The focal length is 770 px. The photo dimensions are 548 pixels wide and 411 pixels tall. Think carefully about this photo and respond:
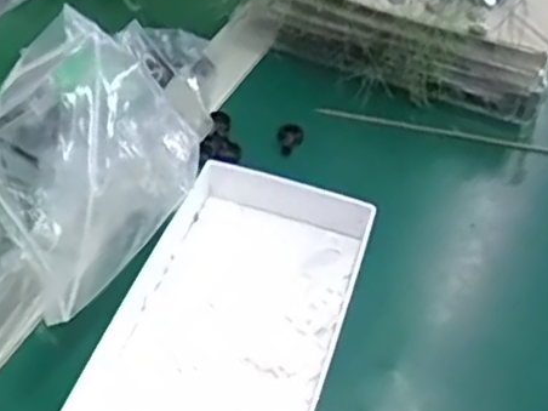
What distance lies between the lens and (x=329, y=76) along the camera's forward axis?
0.540m

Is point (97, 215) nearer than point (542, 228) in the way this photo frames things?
Yes

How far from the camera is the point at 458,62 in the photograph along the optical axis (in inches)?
20.29

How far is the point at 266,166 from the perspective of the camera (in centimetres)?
47.3

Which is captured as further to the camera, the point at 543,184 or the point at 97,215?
the point at 543,184

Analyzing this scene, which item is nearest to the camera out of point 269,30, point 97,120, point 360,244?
point 97,120

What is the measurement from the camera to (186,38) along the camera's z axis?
508mm

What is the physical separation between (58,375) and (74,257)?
0.056 metres

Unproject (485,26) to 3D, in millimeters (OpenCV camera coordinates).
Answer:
(137, -117, 511)

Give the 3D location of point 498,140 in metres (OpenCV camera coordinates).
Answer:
(0.149, -0.043, 0.519)

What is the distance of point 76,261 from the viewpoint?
34.4cm

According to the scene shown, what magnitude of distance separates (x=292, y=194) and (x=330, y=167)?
0.059 meters

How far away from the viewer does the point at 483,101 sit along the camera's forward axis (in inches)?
20.78

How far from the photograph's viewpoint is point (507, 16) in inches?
20.41

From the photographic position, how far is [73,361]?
35.4 cm

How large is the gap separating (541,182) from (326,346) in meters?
0.207

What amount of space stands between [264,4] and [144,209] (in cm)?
24.3

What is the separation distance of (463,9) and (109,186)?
0.956ft

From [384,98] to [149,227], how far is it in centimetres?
22.8

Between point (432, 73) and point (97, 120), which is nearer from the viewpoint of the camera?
point (97, 120)

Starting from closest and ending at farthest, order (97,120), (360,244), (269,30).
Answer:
1. (97,120)
2. (360,244)
3. (269,30)

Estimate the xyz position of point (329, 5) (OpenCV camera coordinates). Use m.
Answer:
(0.037, -0.136, 0.528)

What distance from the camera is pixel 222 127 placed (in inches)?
19.42
